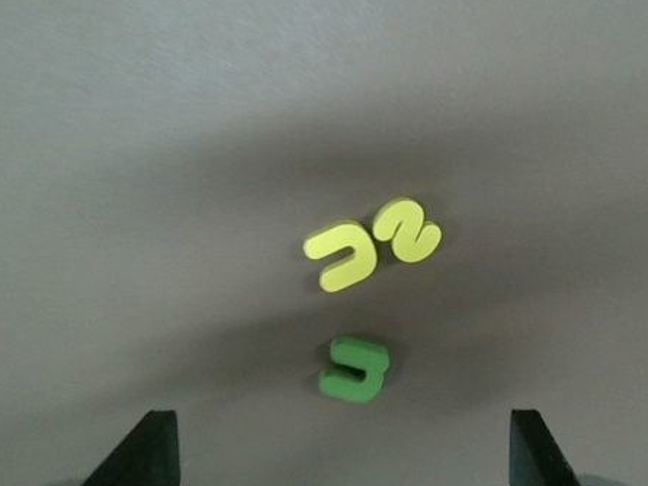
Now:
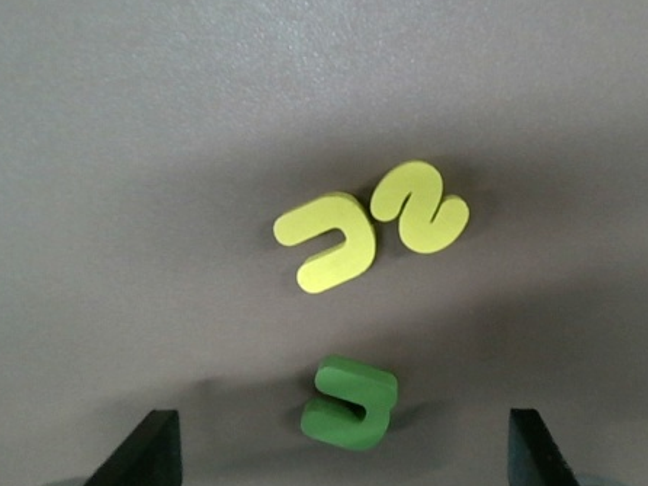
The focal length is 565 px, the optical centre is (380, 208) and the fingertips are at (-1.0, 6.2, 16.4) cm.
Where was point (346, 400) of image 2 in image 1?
[352, 366]
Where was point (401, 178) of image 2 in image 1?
[395, 211]
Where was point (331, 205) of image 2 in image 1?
[346, 231]
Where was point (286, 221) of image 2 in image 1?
[313, 243]
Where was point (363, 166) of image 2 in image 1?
[367, 198]
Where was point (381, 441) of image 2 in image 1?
[378, 393]
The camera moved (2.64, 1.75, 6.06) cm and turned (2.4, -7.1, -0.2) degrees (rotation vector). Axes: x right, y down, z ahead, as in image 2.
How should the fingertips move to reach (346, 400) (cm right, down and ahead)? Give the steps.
Match in image 1: (352, 366)
Lens distortion: small
Corrected for the turn = (352, 366) rotated by (-2.4, 7.1, 0.2) degrees = (422, 392)
Shift in x = 422 - 346 = 76 px
Pixels from centre = 422 - 380 = 42 px
Depth = (focal length * move right - pixels from centre * move ahead) / shift = (565 * 2.64 - 42 * 6.06) / 76 = (1491.6 - 254.52) / 76 = 1237.08 / 76 = 16.3 cm
Right of the camera = (x - centre x) * depth / focal length = (346 - 380) * 16.3 / 565 = -1.0 cm
Down from the camera = (y - centre y) * depth / focal length = (400 - 208) * 16.3 / 565 = 5.5 cm
From the fingertips = (right, down, depth) - fingertips = (-1.0, 5.5, 16.3) - (-1.0, 6.2, 16.4) = (0.0, -0.7, -0.1) cm
Between the fingers? yes
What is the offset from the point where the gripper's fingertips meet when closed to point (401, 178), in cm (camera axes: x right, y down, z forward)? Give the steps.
Match in image 1: (395, 211)
Lens distortion: small
Corrected for the turn = (395, 211) rotated by (-2.4, 7.1, 0.2) degrees = (466, 235)
Shift in x = 466 - 401 = 65 px
Pixels from centre = 466 - 380 = 86 px
Depth = (focal length * move right - pixels from centre * move ahead) / shift = (565 * 2.64 - 86 * 6.06) / 65 = (1491.6 - 521.16) / 65 = 970.44 / 65 = 14.9 cm
Right of the camera = (x - centre x) * depth / focal length = (401 - 380) * 14.9 / 565 = 0.6 cm
Down from the camera = (y - centre y) * depth / focal length = (178 - 208) * 14.9 / 565 = -0.8 cm
From the fingertips = (right, down, depth) - fingertips = (0.6, -0.8, 14.9) - (-1.0, 6.2, 16.4) = (1.6, -7.0, -1.5) cm
Between the fingers? no
